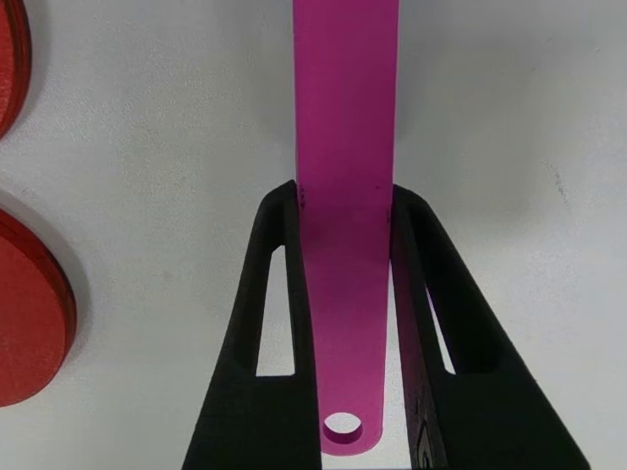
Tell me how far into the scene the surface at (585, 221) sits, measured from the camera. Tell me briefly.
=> 5.5 inches from the camera.
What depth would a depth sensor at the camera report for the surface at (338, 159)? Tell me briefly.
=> 4.4 inches, roughly.
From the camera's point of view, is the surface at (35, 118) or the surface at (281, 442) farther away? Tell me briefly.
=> The surface at (35, 118), it's more distant.
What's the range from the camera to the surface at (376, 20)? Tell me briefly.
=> Depth: 3.9 inches.
